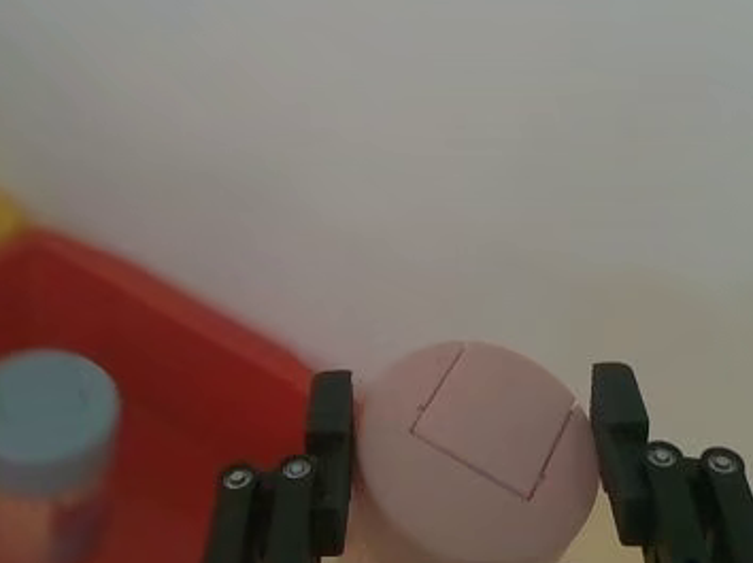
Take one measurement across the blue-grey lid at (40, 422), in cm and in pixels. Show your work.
Real span ≈ 4.9 cm
Opposite edges: (40, 351), (40, 496)
Apparent span = 496 − 351 = 145 px
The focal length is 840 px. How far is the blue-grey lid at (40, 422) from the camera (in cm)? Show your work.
Depth = focal length × real span ÷ apparent span = 840 × 4.9 ÷ 145 = 28.4 cm
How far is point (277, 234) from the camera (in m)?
0.347
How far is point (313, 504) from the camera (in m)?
0.138
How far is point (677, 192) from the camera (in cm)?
27.5
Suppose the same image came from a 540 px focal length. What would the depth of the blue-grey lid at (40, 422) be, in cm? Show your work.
Depth = focal length × real span ÷ apparent span = 540 × 4.9 ÷ 145 = 18.2 cm
